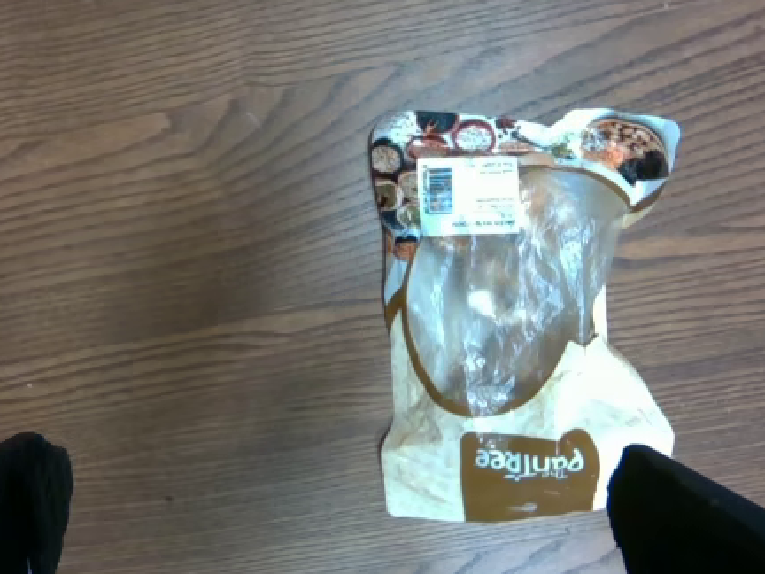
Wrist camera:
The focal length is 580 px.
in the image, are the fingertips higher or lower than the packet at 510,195 Lower.
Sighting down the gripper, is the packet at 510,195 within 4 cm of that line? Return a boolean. false
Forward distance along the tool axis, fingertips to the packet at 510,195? Approx. 8 in.
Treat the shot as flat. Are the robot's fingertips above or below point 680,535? Above.
